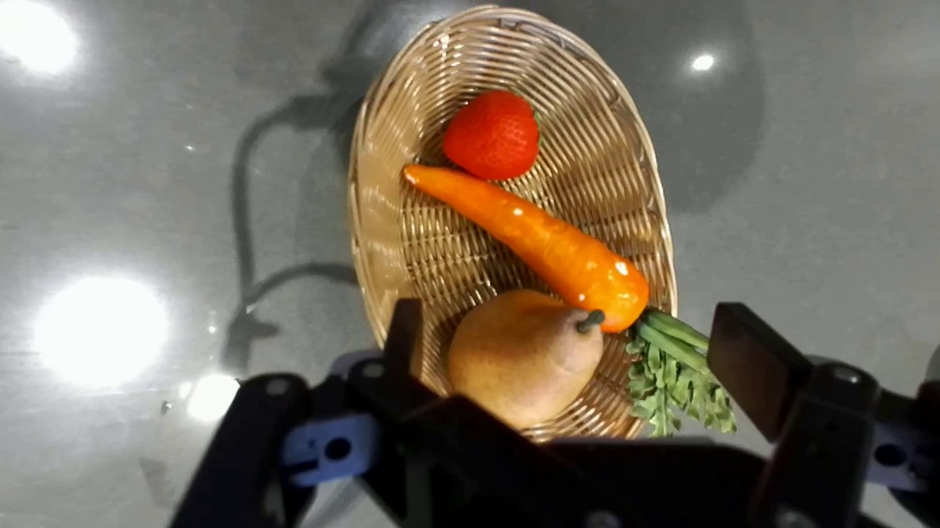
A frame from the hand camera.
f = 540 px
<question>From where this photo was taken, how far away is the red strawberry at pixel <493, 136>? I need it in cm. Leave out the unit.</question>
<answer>25.6</answer>
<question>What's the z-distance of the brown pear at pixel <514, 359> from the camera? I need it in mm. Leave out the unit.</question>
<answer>227</answer>
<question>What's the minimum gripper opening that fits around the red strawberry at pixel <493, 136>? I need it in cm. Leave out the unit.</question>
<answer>4.6</answer>
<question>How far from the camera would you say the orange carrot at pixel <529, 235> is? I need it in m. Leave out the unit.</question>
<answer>0.270</answer>
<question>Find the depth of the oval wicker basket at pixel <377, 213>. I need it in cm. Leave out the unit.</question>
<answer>25.2</answer>
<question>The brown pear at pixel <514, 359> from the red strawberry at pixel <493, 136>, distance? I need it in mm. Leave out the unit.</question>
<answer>106</answer>
